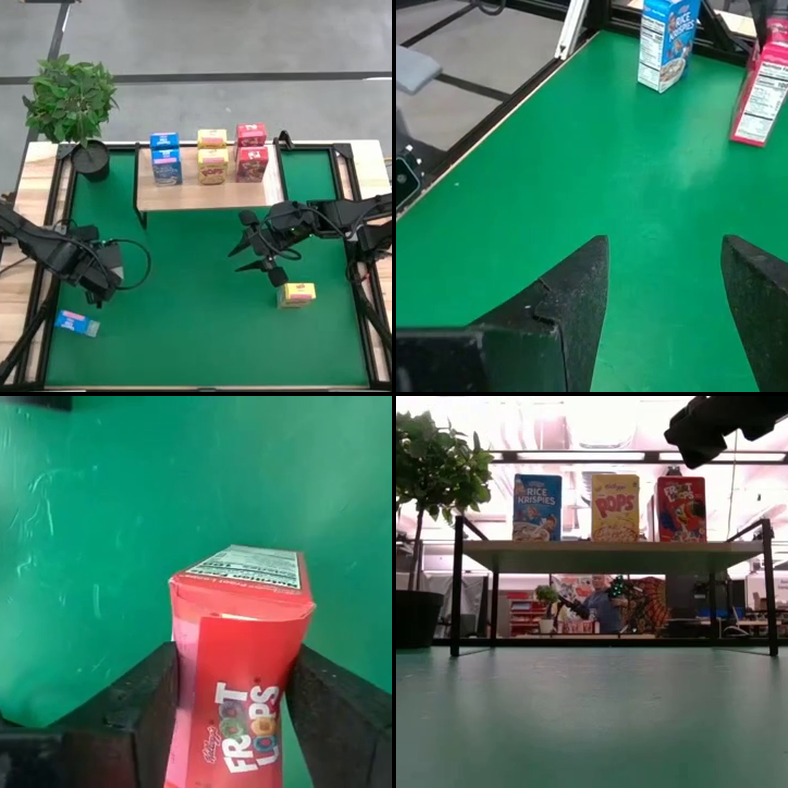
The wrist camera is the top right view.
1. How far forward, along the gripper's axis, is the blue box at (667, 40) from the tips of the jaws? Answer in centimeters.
~38.4 cm
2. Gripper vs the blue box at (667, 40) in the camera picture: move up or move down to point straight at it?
Up
